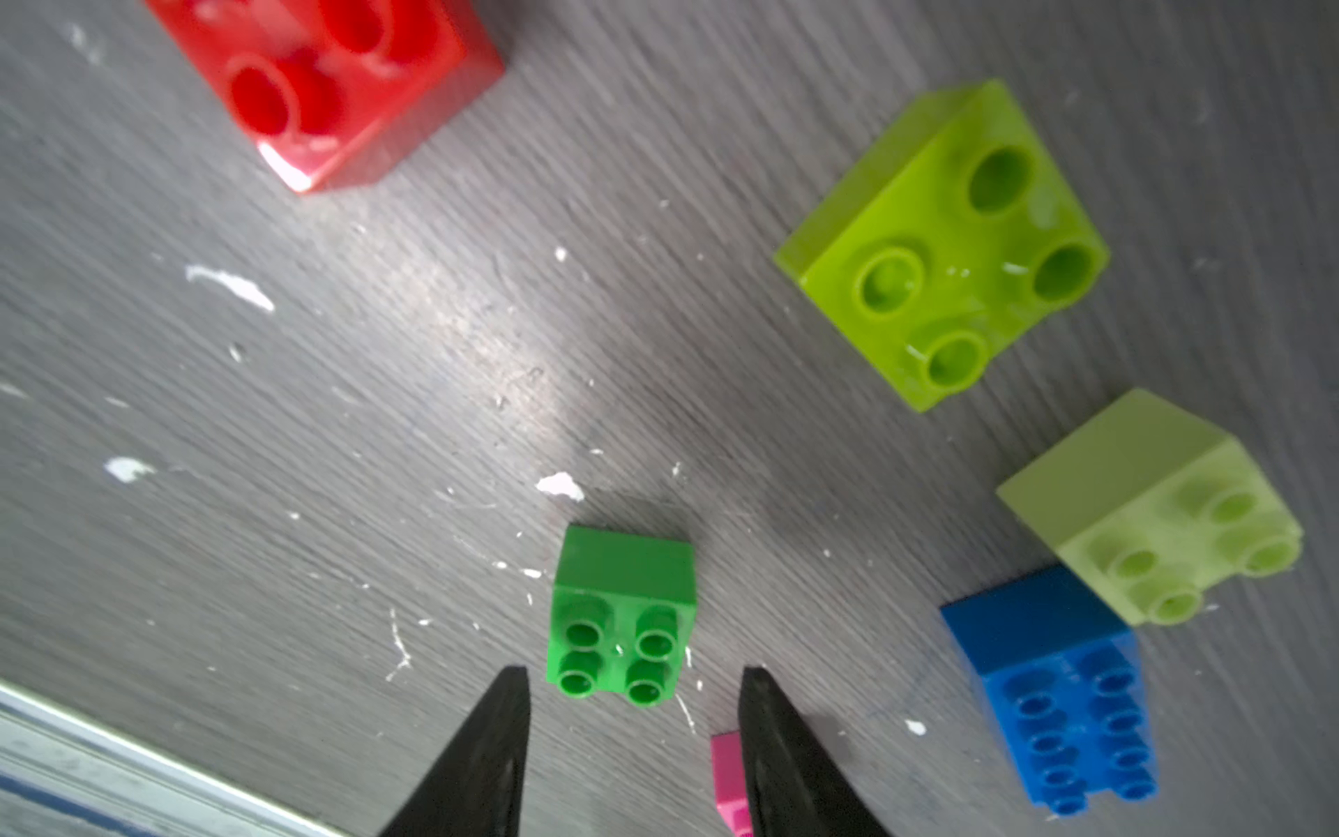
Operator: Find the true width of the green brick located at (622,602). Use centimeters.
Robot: 3.2 cm
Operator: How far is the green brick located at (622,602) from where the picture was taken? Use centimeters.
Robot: 10.2 cm
